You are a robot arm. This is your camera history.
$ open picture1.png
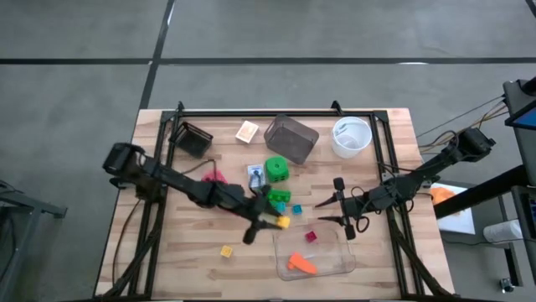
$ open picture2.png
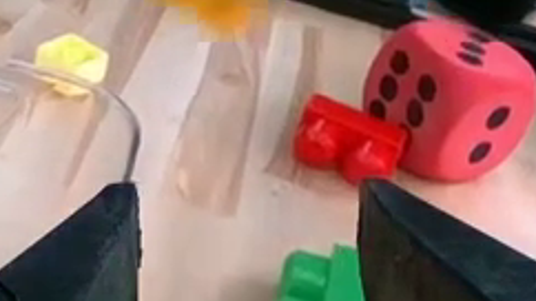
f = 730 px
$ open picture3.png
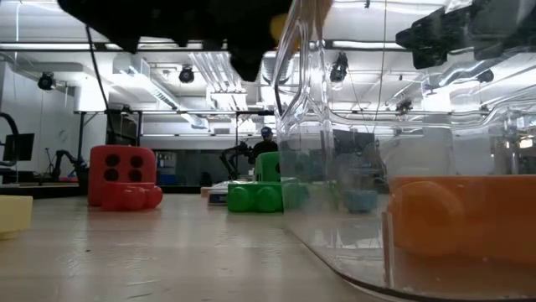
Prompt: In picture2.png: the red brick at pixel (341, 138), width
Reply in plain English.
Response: My estimate is 4.1 cm.

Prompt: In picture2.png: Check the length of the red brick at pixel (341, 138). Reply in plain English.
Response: Roughly 6.4 cm at its longest.

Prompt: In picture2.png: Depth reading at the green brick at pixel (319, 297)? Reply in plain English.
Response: Close to 32.1 cm.

